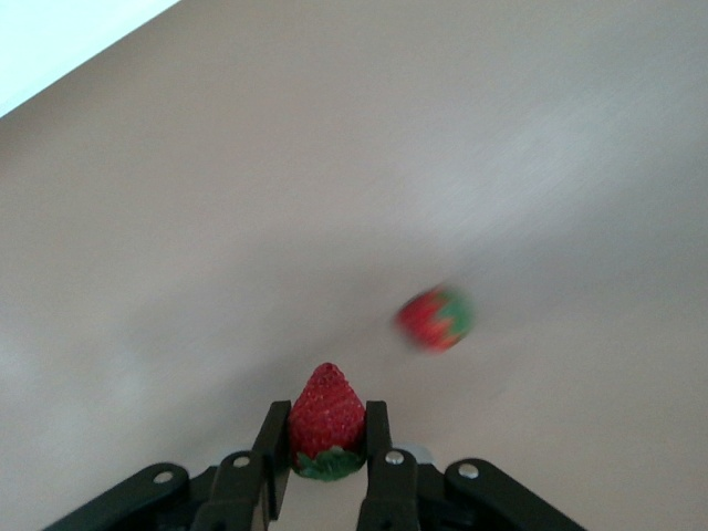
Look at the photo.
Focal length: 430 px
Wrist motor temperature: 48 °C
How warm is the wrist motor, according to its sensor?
48 °C
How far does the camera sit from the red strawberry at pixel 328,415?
147 mm
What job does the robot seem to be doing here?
Picking up strawberries
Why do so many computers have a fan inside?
The fan moves air over the hot parts to keep them from overheating.
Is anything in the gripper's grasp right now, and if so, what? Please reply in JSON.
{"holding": "strawberry"}
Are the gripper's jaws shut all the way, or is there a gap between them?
There's a gap between them
